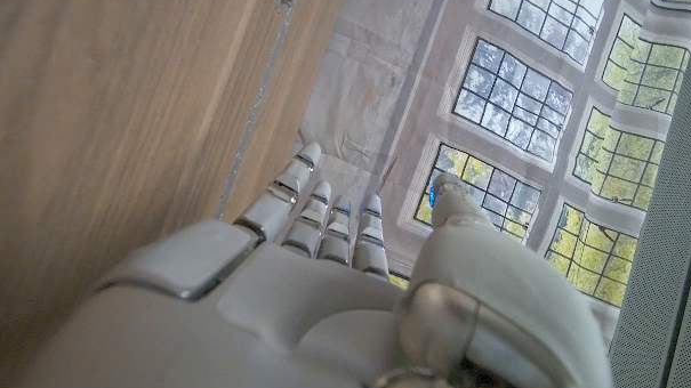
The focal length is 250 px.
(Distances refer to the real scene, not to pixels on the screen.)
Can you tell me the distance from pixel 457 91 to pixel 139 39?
555mm

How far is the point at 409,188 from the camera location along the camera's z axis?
0.530 m

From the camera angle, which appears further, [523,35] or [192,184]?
[523,35]

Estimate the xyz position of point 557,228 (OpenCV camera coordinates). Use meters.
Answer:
(0.493, 0.075, 0.573)

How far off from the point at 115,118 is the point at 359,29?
20.92 inches

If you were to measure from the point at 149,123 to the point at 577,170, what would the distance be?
0.784m

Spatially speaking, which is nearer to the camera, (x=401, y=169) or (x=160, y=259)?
(x=160, y=259)

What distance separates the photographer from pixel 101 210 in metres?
0.127

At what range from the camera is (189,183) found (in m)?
0.194

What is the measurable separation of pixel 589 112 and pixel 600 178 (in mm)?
166

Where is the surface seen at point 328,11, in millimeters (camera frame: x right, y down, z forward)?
(-29, -299, 458)

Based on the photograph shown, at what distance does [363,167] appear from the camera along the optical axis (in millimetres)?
530

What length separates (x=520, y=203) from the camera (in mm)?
559

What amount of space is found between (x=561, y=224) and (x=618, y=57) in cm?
40.2

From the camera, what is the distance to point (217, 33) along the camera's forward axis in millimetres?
171

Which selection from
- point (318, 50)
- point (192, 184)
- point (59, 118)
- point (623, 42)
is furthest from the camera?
point (623, 42)

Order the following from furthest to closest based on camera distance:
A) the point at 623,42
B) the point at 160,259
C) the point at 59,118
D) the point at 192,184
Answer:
the point at 623,42 → the point at 192,184 → the point at 59,118 → the point at 160,259

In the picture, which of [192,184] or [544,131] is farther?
[544,131]

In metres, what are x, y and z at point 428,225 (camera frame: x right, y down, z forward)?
(0.178, 0.062, 0.533)

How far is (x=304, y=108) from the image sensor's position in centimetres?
52.3

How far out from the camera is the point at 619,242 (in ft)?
2.005

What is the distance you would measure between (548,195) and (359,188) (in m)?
0.438

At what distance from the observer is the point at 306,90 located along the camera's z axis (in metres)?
0.487
